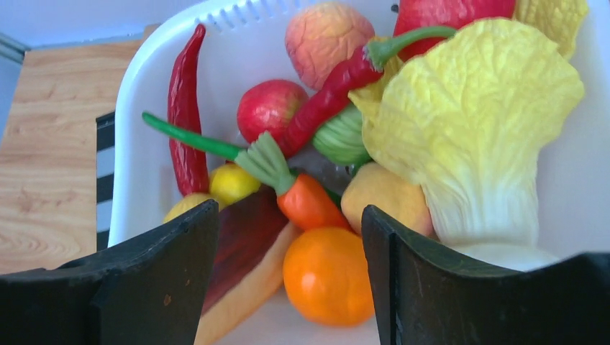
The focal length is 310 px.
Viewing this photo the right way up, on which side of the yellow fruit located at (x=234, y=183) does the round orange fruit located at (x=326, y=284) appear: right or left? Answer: right
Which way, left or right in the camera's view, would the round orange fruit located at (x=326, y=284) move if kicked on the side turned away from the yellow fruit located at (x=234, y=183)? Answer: left
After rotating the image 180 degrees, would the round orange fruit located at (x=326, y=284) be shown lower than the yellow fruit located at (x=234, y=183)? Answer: no
